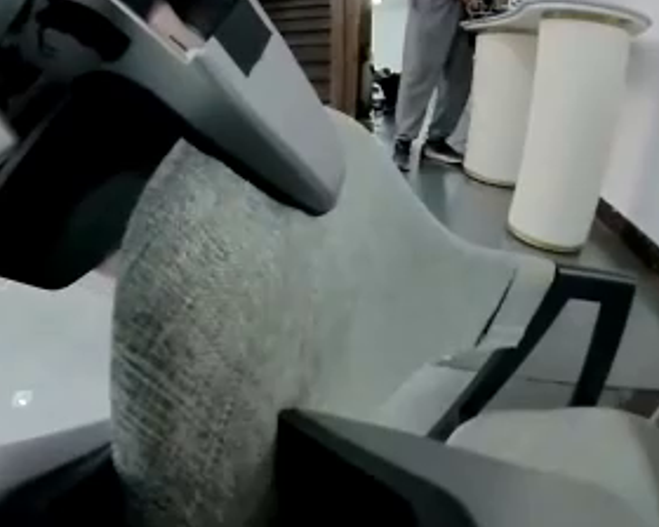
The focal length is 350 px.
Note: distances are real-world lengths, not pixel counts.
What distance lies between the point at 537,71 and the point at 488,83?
585mm

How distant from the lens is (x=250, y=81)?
0.078 m

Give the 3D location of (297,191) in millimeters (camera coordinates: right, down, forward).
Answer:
(-9, -22, 107)

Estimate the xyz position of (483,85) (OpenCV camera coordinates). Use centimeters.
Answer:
(76.3, -81.6, 158.1)

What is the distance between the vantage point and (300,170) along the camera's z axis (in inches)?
3.94

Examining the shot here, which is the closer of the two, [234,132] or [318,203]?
[234,132]

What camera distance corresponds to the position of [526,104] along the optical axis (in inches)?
58.82

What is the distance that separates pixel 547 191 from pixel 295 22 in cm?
313.2

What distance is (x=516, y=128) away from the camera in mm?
1568

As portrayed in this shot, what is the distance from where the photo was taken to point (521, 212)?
47.50 inches

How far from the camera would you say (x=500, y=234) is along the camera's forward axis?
126.6cm

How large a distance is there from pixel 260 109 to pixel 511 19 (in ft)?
5.064

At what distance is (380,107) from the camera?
4446mm

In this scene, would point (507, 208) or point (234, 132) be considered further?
point (507, 208)

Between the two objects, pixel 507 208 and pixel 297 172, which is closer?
pixel 297 172

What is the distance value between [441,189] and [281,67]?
169.1 cm

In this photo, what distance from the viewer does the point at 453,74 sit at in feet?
5.962

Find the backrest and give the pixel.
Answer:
(212,332)
